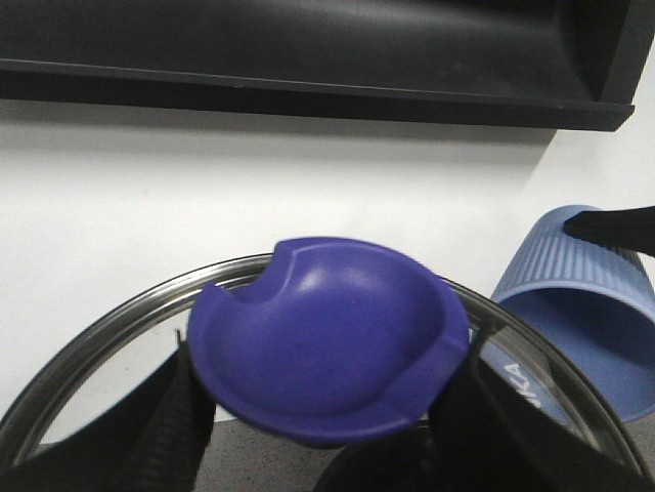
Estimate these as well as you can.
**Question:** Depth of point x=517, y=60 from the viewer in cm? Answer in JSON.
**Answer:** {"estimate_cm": 40.1}

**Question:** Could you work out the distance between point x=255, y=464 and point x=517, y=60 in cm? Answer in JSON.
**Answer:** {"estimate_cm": 40.5}

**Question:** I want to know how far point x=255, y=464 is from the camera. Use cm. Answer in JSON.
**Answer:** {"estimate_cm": 44.9}

